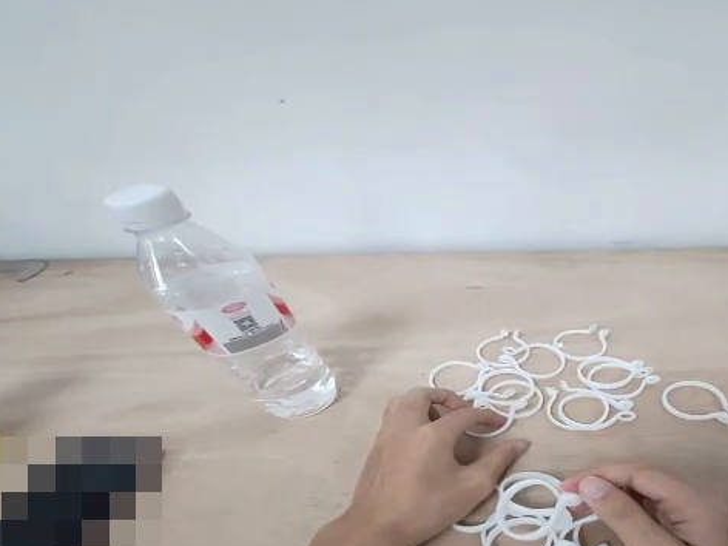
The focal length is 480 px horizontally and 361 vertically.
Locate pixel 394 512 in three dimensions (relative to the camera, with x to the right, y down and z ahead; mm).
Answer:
(13, 169, 235)

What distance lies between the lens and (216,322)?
1.025 ft

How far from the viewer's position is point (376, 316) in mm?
491

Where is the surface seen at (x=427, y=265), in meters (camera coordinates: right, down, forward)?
(0.075, -0.013, 0.566)

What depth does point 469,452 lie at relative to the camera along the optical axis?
1.024 feet

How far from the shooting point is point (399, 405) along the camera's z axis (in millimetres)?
312

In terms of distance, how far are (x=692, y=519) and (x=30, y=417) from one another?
1.720 ft

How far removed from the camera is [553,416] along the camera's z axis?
316 mm

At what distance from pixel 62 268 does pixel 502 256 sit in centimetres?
58.8

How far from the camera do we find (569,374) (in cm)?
34.8

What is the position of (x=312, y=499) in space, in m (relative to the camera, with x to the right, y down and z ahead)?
(-0.037, 0.198, 0.305)

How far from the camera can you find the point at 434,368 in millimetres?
397

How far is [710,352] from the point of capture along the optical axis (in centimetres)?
33.1

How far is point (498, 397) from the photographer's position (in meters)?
0.342
